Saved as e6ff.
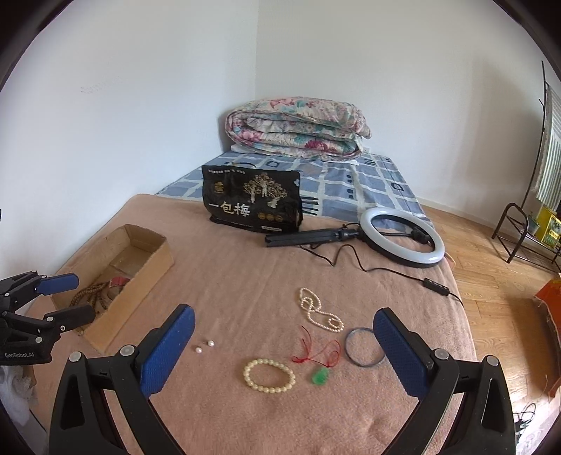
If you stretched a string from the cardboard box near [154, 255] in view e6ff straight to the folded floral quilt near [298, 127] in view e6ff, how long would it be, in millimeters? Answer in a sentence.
The distance is about 923 millimetres.
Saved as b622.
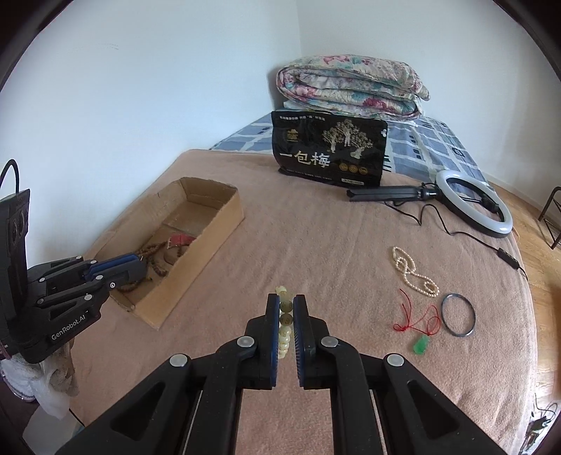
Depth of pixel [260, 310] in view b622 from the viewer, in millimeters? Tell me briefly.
265 millimetres.
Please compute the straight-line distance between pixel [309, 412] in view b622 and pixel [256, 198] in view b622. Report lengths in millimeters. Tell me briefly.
Somewhere around 376 millimetres.
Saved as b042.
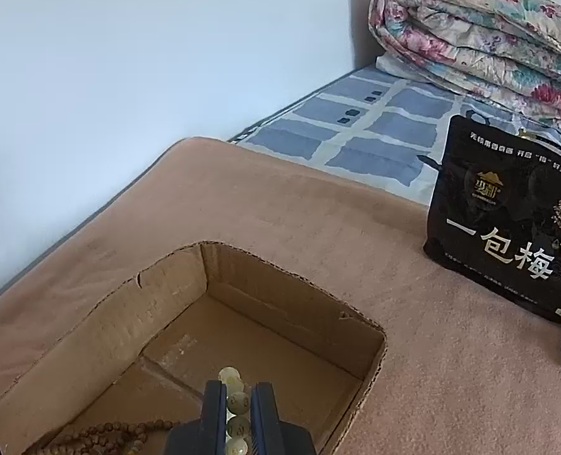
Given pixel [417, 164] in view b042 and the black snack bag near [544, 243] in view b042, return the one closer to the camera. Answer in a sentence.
I'd say the black snack bag near [544, 243] in view b042.
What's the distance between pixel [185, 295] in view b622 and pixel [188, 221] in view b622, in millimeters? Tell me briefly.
Roughly 157 millimetres in a straight line.
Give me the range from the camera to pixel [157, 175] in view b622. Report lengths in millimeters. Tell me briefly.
Around 542 millimetres.
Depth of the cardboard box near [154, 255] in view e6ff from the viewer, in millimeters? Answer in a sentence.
I'd estimate 335 millimetres.
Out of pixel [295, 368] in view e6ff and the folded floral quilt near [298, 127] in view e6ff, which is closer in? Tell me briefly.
Pixel [295, 368] in view e6ff, it seems.
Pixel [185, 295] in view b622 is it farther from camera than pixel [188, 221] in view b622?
no
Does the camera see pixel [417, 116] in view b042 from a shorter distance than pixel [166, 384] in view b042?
no
